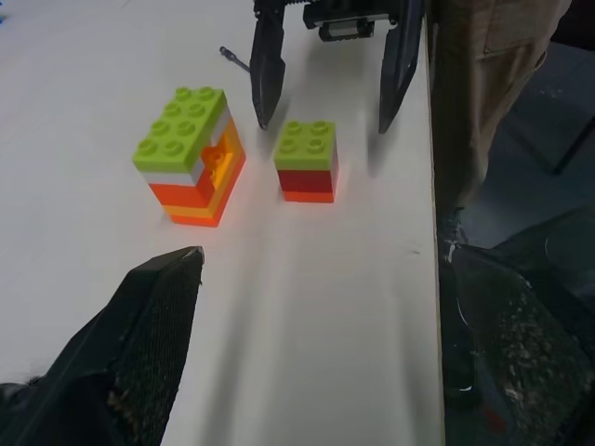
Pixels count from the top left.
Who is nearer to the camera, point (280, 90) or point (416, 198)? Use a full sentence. For point (280, 90) versus point (416, 198), closer to the camera is point (416, 198).
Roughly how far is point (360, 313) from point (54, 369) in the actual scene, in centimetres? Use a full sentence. Point (360, 313) and point (54, 369) sit about 14.0 centimetres from each other.
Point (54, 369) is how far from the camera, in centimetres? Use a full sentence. Along the camera's viewing axis, point (54, 369) is 5.8 centimetres out.
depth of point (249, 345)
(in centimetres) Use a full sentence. The range from the camera to point (249, 345) is 17.7 centimetres.
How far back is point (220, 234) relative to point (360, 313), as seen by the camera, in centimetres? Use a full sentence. Depth-wise, point (220, 234) exceeds point (360, 313) by 4.3 centimetres.
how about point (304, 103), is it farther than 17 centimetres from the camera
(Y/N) Y.
